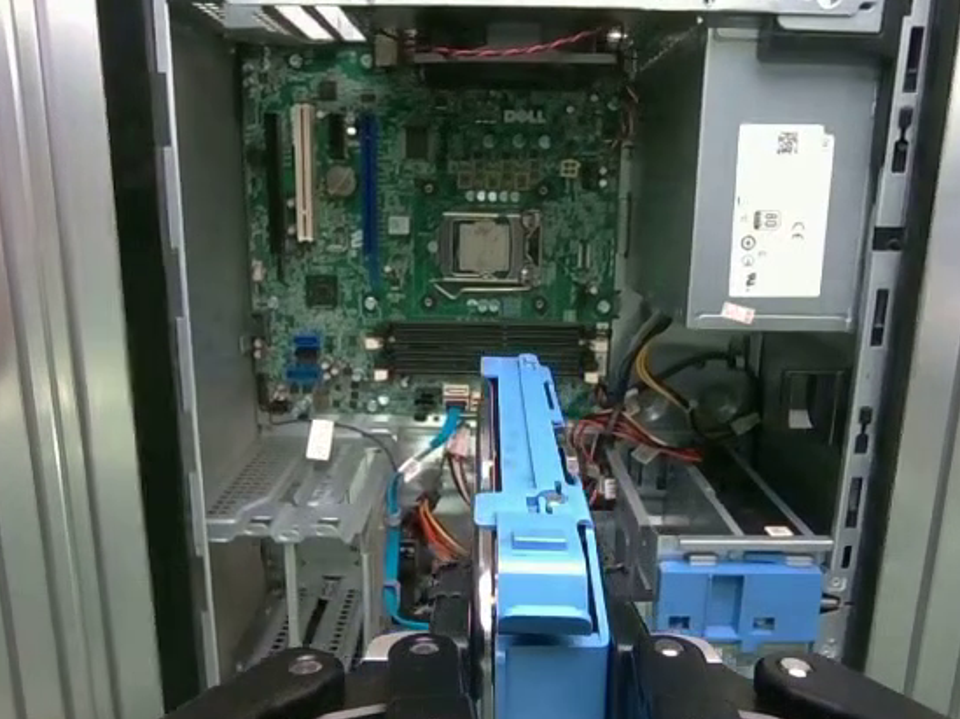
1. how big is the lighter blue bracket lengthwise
82 millimeters
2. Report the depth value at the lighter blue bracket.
341 millimeters
